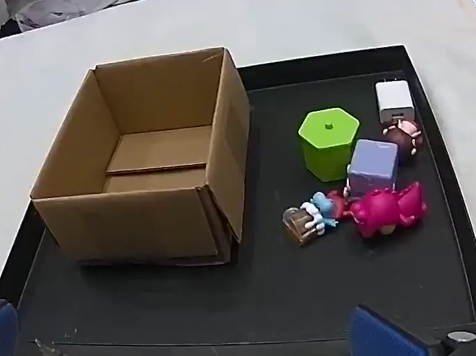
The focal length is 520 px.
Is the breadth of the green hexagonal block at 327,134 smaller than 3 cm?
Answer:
No.
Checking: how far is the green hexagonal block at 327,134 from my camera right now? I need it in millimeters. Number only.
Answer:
441
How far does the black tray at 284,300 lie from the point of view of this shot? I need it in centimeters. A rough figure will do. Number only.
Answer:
39
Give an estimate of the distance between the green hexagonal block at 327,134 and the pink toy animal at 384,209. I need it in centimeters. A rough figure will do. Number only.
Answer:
9
